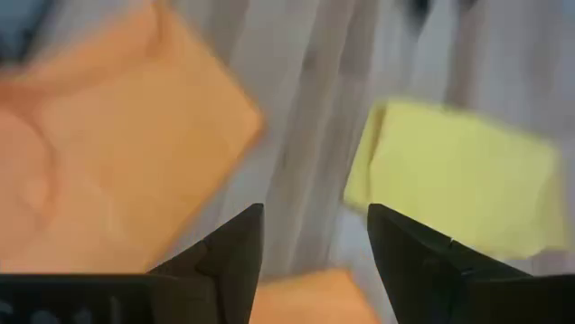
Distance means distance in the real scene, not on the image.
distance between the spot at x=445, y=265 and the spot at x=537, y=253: 35.5 centimetres
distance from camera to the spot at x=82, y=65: 34.2 centimetres
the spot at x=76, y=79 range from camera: 34.1 centimetres
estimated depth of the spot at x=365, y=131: 34.3 centimetres
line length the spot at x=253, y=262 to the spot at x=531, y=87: 43.4 centimetres
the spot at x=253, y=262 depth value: 8.5 centimetres
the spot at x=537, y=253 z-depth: 31.4 centimetres
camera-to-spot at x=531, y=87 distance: 36.1 centimetres
